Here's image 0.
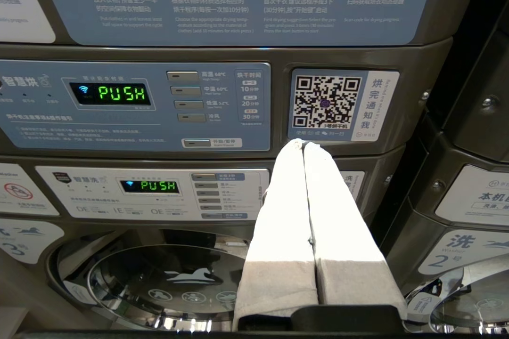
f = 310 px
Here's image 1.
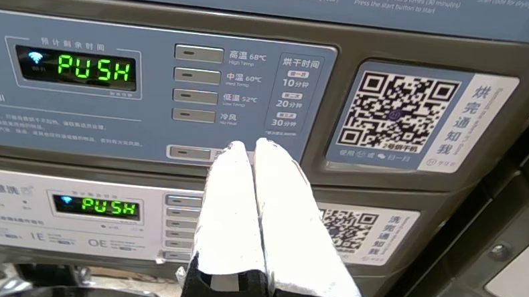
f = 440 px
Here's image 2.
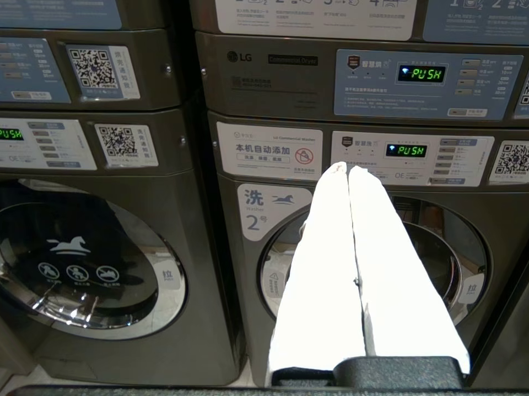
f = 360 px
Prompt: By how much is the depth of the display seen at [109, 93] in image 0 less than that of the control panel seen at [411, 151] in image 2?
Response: 0.346 metres

